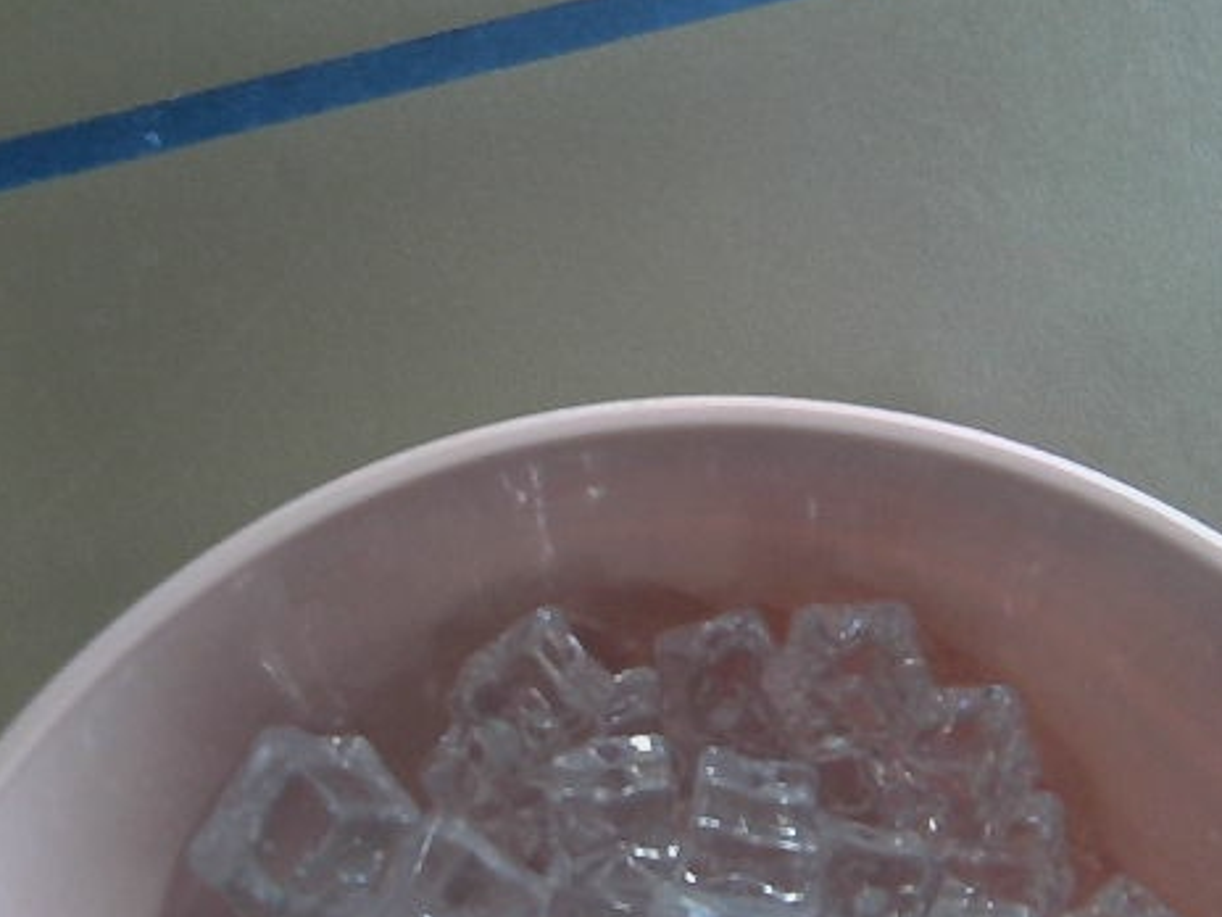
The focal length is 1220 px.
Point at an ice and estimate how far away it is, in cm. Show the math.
Pixel: (301, 833)
Edges: (232, 782), (378, 876)
Span in the image = √((378 - 232)² + (876 - 782)²) = 174 px
Physical span ≈ 2.7 cm
Depth = focal length · physical span / span in the image = 1220 · 2.7 / 174 = 18.9 cm
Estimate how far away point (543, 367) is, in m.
0.238
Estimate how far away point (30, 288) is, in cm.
24.3
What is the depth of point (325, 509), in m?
0.135
